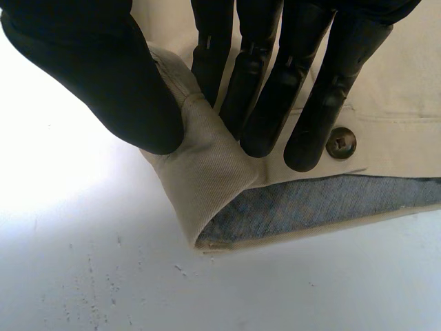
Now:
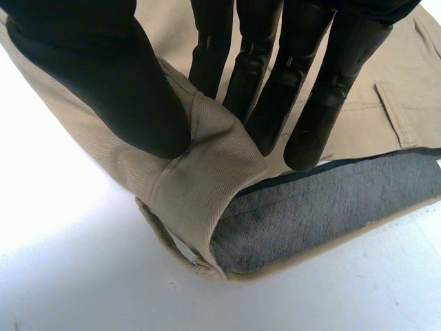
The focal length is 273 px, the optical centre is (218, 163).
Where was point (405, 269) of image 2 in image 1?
out of view
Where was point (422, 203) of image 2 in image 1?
out of view
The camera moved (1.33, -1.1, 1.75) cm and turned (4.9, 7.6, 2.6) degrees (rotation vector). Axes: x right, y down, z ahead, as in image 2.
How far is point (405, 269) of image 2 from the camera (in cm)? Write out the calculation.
In image 1: out of view, so can't triangulate
Depth by eye ≈ 16.2 cm
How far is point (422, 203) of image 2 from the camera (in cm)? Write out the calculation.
In image 1: out of view, so can't triangulate
Depth by eye ≈ 19.3 cm
